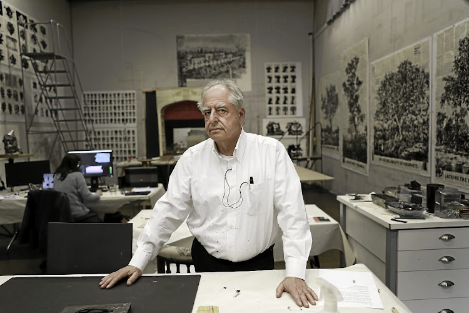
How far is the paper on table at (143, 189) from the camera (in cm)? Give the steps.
Edge pixels: (131, 189), (152, 189)
True size ≈ 27.7 cm
Size in pixels = 152 − 131 = 21 px
Focal length ≈ 360 px
Depth = focal length × true size / size in pixels = 360 × 27.7 / 21 = 474.9 cm
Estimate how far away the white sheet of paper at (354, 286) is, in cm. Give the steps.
Edge pixels: (319, 269), (383, 307)
True size ≈ 31.7 cm
Size in pixels = √((383 − 319)² + (307 − 269)²) = 74 px
Depth = focal length × true size / size in pixels = 360 × 31.7 / 74 = 154.2 cm
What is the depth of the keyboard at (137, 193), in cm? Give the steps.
Edge pixels: (124, 193), (150, 192)
True size ≈ 32.6 cm
Size in pixels = √((150 − 124)² + (193 − 192)²) = 26 px
Depth = focal length × true size / size in pixels = 360 × 32.6 / 26 = 451.4 cm
